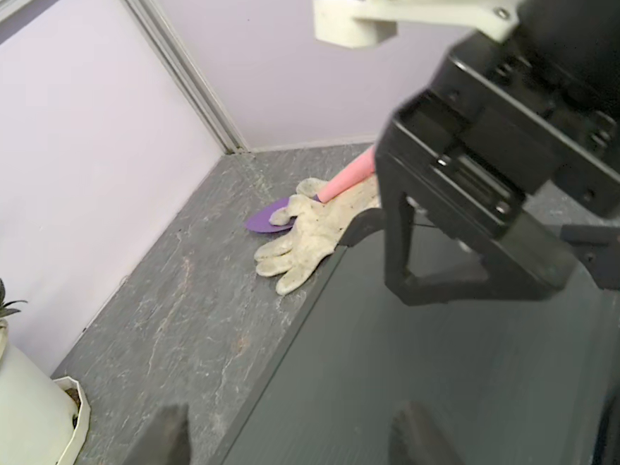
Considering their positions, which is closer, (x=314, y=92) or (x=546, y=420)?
(x=546, y=420)

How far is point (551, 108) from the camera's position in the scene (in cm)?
13.7

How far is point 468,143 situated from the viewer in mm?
150

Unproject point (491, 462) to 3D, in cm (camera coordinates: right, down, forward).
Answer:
(8.2, 9.6, 24.0)

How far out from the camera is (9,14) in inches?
23.28

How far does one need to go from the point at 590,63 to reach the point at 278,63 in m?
0.62

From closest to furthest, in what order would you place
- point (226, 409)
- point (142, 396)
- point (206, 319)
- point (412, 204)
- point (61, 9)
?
point (412, 204)
point (226, 409)
point (142, 396)
point (206, 319)
point (61, 9)

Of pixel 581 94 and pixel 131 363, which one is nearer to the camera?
pixel 581 94

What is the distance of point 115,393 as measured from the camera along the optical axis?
573 mm

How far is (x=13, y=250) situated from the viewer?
2.135 feet

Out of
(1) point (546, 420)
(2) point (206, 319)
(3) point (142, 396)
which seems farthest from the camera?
(2) point (206, 319)

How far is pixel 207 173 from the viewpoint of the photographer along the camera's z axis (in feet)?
2.95

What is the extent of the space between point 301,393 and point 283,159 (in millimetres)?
481

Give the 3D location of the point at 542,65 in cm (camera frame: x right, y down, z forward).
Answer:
(6.8, -4.7, 14.0)

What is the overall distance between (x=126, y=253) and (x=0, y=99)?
0.29m

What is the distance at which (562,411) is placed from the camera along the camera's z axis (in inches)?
9.41

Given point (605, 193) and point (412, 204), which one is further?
point (412, 204)

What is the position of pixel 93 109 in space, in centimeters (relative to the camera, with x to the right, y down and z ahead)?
(-34.7, -18.6, 71.9)

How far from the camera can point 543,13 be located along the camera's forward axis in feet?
0.44

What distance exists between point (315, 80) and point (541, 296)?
1.956 feet

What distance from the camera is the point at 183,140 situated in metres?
0.85

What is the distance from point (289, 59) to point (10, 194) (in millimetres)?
439

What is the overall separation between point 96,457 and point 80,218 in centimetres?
33.9
